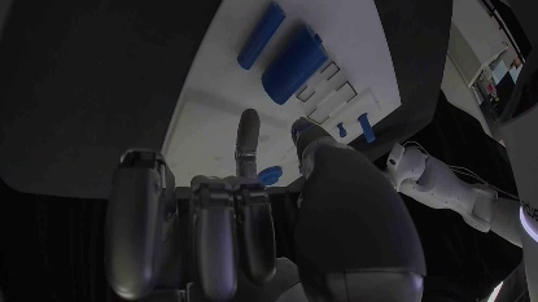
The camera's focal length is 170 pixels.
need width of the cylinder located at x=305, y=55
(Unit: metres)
Best guess: 0.029 metres.
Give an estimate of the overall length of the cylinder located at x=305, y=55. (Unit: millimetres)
Approximately 61 millimetres.
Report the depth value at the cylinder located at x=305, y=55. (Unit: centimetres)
Estimated at 13.2 centimetres.
